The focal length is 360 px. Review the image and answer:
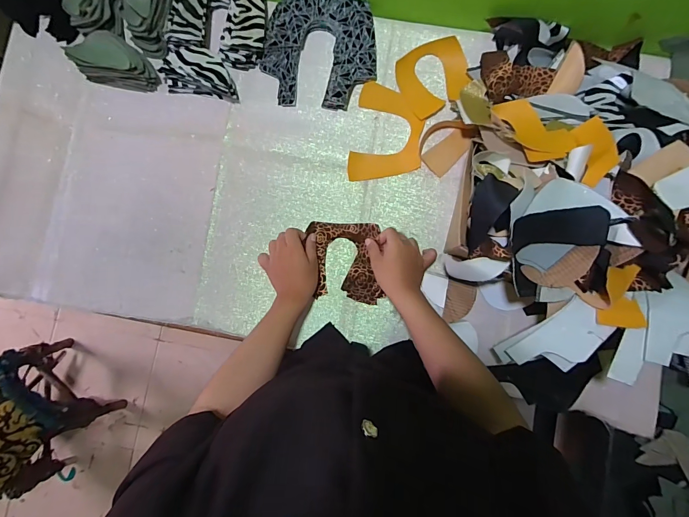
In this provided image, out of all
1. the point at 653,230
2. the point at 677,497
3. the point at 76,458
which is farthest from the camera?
the point at 76,458

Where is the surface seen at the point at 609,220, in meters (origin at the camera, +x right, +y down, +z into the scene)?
(0.331, -0.047, 0.447)

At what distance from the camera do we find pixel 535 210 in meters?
0.456

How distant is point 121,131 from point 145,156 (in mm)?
71

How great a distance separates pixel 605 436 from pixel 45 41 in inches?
49.97

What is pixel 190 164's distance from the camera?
2.083ft

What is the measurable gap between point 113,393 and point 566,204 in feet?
5.167

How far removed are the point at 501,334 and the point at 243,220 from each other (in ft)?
1.551

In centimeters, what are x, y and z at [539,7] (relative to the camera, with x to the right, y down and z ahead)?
(30.4, -39.1, 55.9)

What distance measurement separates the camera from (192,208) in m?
0.626

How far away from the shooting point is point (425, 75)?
62.9cm

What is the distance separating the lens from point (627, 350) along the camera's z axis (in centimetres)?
44.5

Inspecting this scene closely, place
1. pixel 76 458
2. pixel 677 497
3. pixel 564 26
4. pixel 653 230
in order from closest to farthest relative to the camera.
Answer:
pixel 653 230 → pixel 564 26 → pixel 677 497 → pixel 76 458

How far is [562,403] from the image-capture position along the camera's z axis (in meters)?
0.567

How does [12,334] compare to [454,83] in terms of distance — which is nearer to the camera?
[454,83]

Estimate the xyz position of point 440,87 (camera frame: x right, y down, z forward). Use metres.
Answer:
(0.167, -0.297, 0.625)

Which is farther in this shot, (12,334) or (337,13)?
(12,334)

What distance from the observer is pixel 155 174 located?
636 millimetres

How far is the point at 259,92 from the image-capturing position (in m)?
0.638

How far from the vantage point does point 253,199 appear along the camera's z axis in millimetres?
623

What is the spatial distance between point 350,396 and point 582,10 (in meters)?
0.665

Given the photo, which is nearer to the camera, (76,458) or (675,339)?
(675,339)

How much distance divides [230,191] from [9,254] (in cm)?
40.9
